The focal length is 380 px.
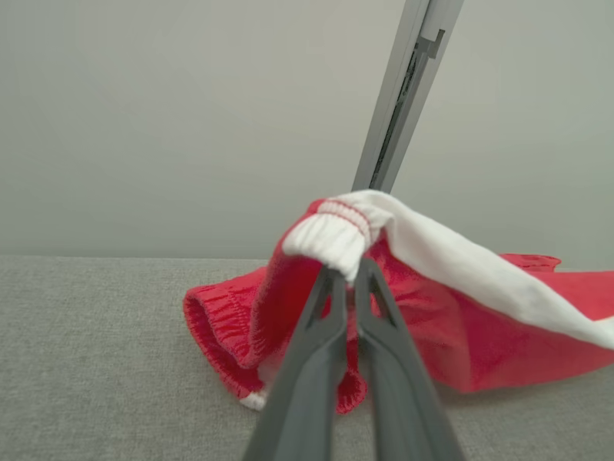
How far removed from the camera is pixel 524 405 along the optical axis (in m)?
0.20

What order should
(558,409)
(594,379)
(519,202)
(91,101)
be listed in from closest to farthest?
(558,409) → (594,379) → (91,101) → (519,202)

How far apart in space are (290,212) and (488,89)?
0.35 metres

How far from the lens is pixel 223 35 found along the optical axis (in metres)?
0.45

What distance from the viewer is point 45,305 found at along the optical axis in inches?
8.61

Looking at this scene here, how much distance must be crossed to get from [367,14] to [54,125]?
0.40m

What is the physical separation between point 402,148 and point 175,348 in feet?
1.54

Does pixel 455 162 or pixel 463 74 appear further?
pixel 455 162

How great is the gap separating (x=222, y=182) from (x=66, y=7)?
10.13 inches

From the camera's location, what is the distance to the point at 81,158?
1.723 ft

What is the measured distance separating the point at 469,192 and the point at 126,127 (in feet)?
1.76

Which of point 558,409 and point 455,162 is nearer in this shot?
point 558,409

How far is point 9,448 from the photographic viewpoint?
157 millimetres

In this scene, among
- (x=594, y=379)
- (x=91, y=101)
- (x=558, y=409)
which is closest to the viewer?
(x=558, y=409)

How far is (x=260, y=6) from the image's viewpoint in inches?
17.21

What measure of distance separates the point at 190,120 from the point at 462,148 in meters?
0.41

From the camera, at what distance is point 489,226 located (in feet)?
2.32

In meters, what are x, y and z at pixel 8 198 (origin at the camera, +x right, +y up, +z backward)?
(-0.395, 0.042, -0.547)

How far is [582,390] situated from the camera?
0.720ft

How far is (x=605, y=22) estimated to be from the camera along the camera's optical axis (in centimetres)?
47.6

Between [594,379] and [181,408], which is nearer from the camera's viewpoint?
[181,408]

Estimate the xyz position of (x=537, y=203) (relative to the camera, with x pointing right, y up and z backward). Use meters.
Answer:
(0.451, 0.054, -0.684)

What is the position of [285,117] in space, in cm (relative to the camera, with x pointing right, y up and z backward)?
(-2.7, 15.3, -52.4)
